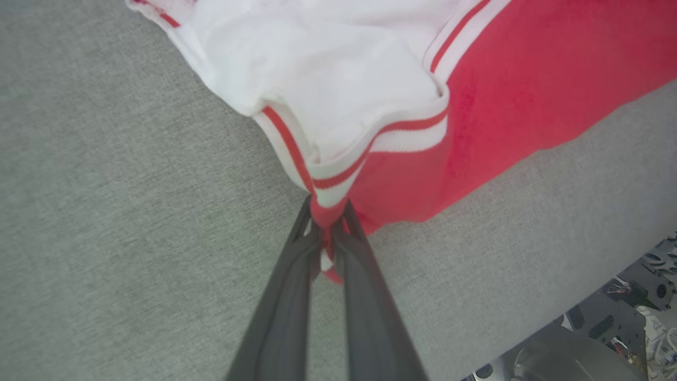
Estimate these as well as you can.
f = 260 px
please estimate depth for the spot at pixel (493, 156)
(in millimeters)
Close to 137 mm.
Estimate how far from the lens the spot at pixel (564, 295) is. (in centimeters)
Roughly 17.2 cm from the viewpoint.
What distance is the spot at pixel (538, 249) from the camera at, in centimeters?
15.8 cm or so.
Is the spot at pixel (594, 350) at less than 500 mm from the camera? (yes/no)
Yes
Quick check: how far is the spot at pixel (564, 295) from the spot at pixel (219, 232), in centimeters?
Roughly 22.6 cm in a straight line.
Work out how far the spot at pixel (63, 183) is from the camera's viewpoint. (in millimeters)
Depth: 118 mm.
